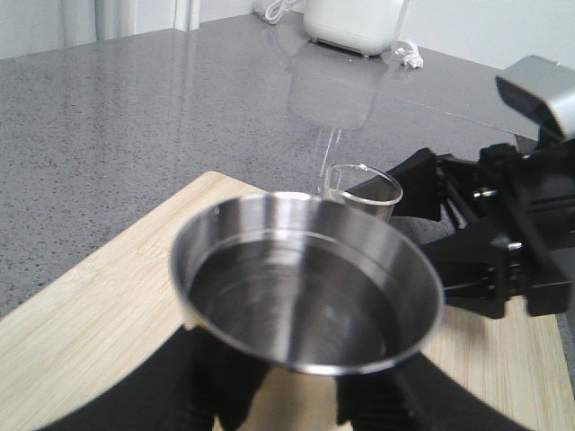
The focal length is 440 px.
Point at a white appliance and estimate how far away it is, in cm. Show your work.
Pixel: (360, 26)
Opposite edges: (305, 28), (399, 28)
Apparent size = 399 - 305 = 94 px
Real size ≈ 20.6 cm
Depth = focal length × real size / apparent size = 440 × 20.6 / 94 = 96.4 cm
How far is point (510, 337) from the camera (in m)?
0.276
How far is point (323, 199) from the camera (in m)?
0.099
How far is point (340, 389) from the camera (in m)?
0.063
